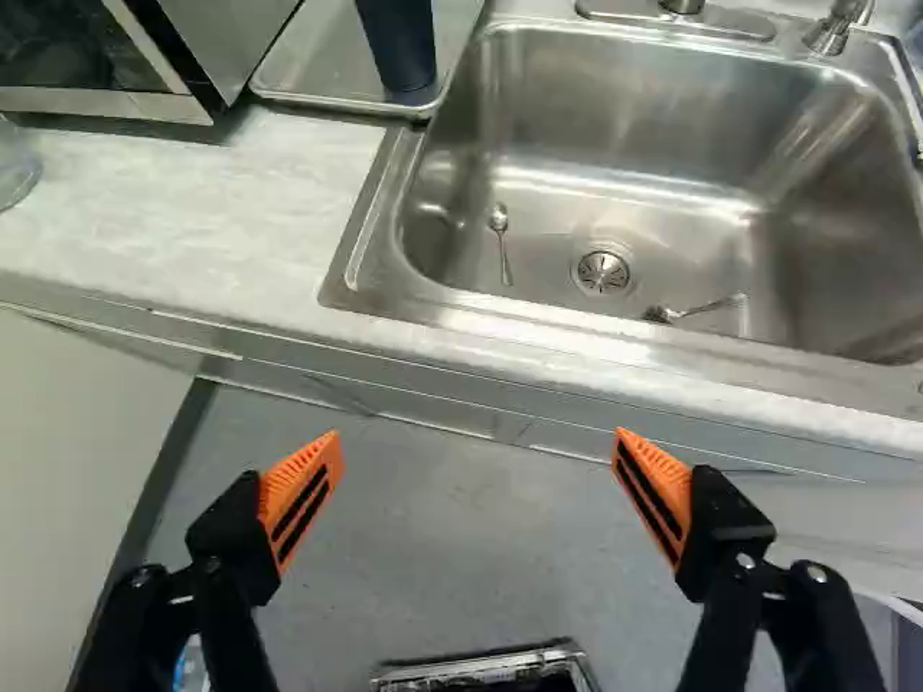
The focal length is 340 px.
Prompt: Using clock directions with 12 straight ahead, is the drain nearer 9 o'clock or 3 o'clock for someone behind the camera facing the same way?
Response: 3 o'clock

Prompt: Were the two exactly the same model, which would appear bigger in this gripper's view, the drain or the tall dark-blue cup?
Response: the tall dark-blue cup

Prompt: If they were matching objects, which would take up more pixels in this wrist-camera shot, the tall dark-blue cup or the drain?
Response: the tall dark-blue cup

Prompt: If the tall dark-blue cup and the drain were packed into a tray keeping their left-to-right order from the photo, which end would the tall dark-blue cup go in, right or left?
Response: left

